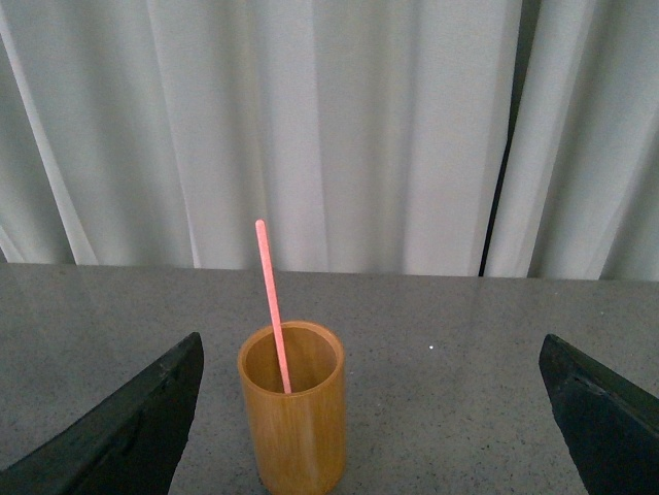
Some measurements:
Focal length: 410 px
The camera sees the spot at pixel (x=244, y=211) at a depth of 62.5 centimetres.
Seen from the camera, the spot at pixel (x=473, y=176) lies at a depth of 55.5 centimetres.
Along the camera's viewing axis, the spot at pixel (x=496, y=344) is 50.3 centimetres out.
From the lens, the spot at pixel (x=85, y=201) is about 62.1 centimetres away.
Between the spot at pixel (x=244, y=211) and the spot at pixel (x=85, y=201), the distance is 24.3 centimetres.
